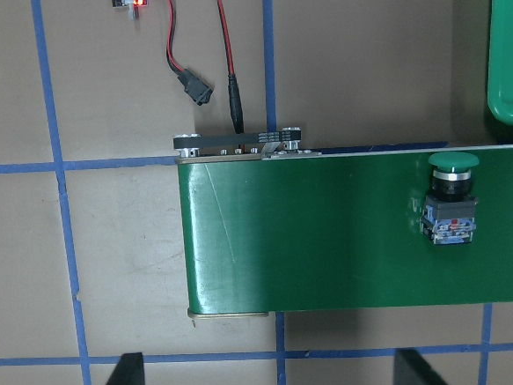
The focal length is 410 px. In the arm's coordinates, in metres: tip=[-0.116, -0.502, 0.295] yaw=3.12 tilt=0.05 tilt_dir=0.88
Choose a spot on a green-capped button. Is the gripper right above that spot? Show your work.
Green-capped button: at (451, 162)
Spot straight below the gripper: (256, 235)
Offset right in the image ≈ 0.171 m
Offset up in the image ≈ 0.067 m
Image right, in the arm's axes = (cos(yaw), sin(yaw)) = (cos(3.12), sin(3.12)) = (-1.000, 0.022)
Image up, in the arm's axes = (-sin(yaw), cos(yaw)) = (-0.022, -1.000)
Move = offset right × image right + offset up × image up = 0.171 × (-1.000, 0.022) + 0.067 × (-0.022, -1.000) = (-0.172, -0.063) m
Target = tip + move = (-0.116, -0.502) + (-0.172, -0.063) = (-0.288, -0.565) m
Length of the move = √((-0.172)² + (-0.063)²) = 0.183 m
Lined up (within 0.02 m)? 0.183 ≥ 0.02, so no
